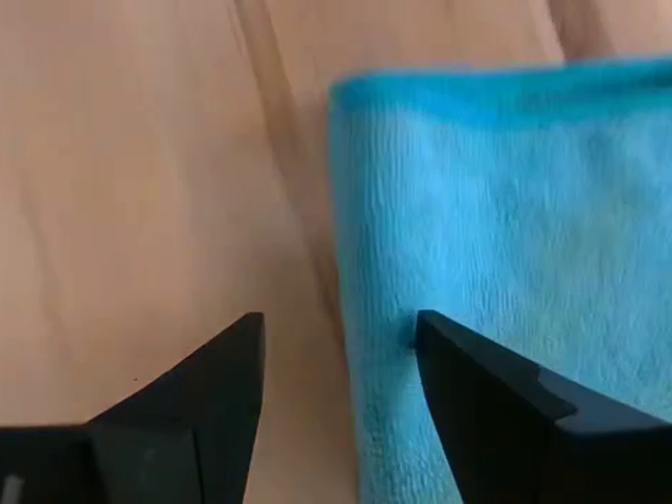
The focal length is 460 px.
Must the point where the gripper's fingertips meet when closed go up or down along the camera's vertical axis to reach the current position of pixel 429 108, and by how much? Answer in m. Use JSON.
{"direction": "up", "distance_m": 0.059}

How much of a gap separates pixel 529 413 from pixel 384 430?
2.25 inches

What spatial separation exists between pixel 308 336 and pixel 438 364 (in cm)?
5.4

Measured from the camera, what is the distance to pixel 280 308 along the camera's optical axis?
138 mm

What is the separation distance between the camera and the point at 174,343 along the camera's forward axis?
0.135 meters

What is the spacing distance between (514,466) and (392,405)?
0.162 feet

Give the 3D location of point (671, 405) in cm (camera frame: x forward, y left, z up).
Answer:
(13.6, -9.5, -4.4)

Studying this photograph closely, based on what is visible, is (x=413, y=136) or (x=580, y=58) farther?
(x=580, y=58)

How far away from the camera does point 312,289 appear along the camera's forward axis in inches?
5.49

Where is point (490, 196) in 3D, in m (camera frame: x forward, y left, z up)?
(0.137, -0.045, 0.016)

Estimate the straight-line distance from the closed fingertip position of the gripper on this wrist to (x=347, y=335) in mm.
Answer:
13

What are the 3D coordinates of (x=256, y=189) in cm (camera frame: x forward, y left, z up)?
(14.0, 2.5, 1.9)

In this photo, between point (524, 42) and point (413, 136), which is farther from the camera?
point (524, 42)

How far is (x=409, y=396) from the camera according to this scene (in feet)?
0.383

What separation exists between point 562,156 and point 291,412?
0.364 feet

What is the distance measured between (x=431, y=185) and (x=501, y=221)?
0.026m

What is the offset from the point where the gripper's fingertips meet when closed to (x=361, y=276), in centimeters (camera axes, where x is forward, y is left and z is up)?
(0.9, -0.4, 1.3)

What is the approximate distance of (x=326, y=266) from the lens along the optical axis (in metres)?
0.140

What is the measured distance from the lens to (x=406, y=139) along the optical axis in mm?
123

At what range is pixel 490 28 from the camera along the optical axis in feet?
0.491

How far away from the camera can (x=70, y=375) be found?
0.131m

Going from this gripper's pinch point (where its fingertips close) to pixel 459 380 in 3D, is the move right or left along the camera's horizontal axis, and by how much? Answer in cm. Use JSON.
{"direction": "right", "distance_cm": 2.0}

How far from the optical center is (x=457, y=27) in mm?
149

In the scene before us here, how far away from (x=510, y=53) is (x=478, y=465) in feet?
0.414
